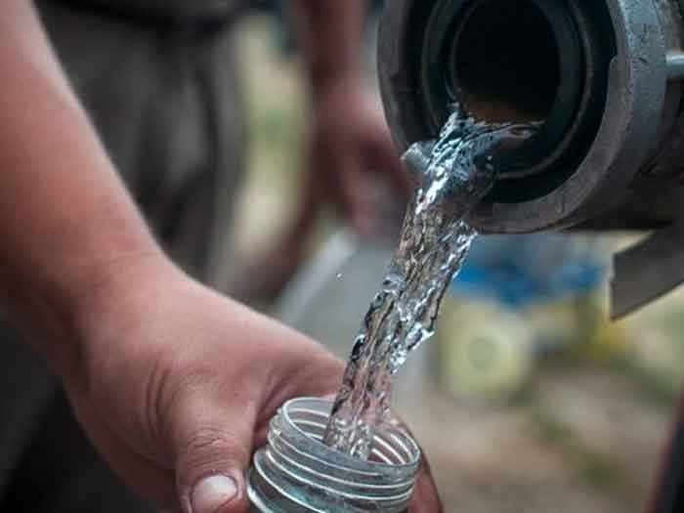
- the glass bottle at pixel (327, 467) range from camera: 790 mm
